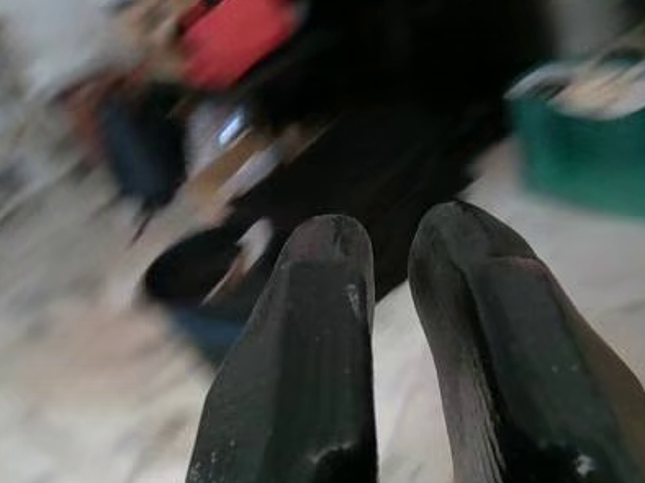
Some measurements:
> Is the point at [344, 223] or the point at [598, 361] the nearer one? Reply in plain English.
The point at [598, 361] is closer.
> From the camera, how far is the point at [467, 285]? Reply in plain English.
Looks like 7.4 centimetres.
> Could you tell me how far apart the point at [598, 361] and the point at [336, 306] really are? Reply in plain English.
roughly 2.7 centimetres
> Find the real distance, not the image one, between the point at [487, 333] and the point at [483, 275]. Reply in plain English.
Straight line: 0.8 centimetres.
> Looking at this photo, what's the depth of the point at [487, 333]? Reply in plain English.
Estimated at 6.7 centimetres.
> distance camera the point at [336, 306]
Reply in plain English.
Its depth is about 7.2 centimetres.
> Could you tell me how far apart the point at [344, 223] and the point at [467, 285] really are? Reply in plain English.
Best guess: 2.7 centimetres.
